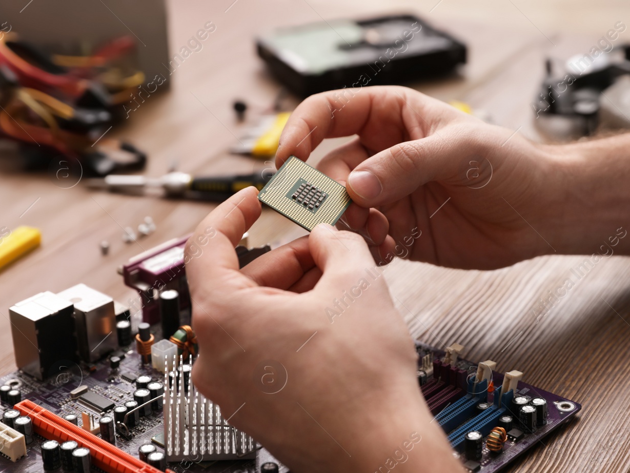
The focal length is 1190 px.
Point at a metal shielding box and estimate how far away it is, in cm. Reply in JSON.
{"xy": [43, 334], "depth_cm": 47.2}
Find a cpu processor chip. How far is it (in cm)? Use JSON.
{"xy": [305, 194], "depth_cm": 49.3}
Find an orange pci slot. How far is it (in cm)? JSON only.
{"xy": [100, 450], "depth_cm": 43.4}
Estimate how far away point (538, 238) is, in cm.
56.2
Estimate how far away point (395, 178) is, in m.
0.497
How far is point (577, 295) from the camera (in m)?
0.561
